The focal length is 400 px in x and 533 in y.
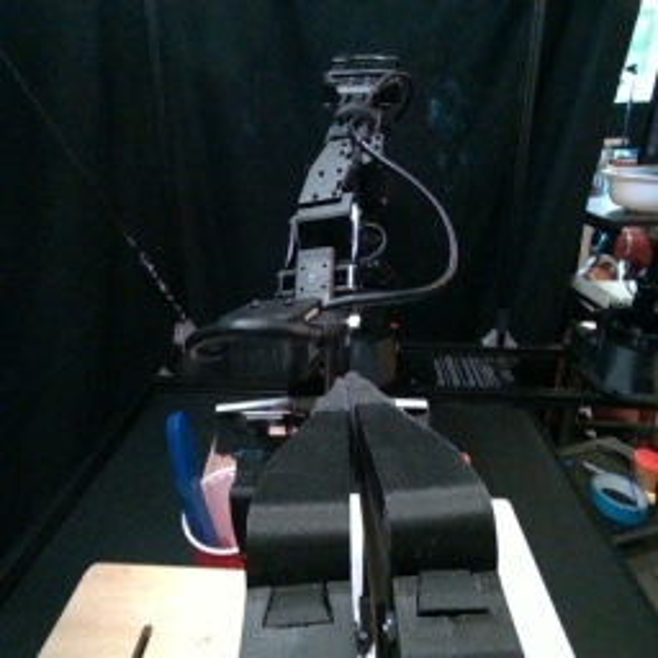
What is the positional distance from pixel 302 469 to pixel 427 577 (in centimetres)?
3.2

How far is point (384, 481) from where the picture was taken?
80mm

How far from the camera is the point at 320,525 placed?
0.075 metres

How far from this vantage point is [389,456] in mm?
87

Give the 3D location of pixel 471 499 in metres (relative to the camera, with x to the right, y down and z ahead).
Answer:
(0.026, 0.023, 0.072)

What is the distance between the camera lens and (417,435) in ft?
0.302

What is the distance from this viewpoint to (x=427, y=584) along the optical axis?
0.070 m

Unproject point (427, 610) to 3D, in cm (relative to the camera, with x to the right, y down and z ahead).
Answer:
(1.7, 3.6, 6.8)

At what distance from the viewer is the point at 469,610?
0.067 metres

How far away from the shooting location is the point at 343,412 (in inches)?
4.41

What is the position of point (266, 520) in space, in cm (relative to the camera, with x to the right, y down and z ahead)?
(-1.3, 2.8, 7.7)

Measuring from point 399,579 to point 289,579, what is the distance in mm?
20

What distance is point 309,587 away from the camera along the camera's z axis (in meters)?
0.073

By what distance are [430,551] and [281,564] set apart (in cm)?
2.7

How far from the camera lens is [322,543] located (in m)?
0.075

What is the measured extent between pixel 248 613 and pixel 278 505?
0.61 inches
